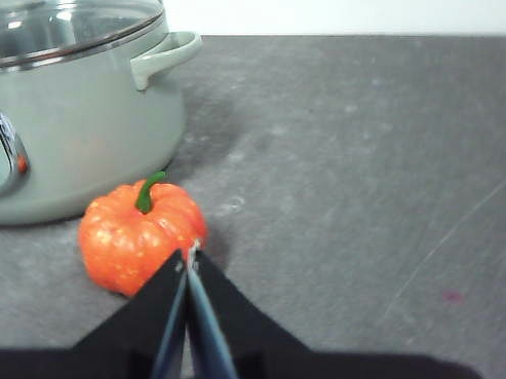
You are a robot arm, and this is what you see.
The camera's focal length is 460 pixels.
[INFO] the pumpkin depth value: 27.5 cm
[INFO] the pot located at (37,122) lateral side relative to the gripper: Left
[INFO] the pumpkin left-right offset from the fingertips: 3.2 cm left
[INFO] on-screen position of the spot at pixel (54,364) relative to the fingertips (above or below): Below
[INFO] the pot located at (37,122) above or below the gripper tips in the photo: Above
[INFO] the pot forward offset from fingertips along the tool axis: 19.2 cm
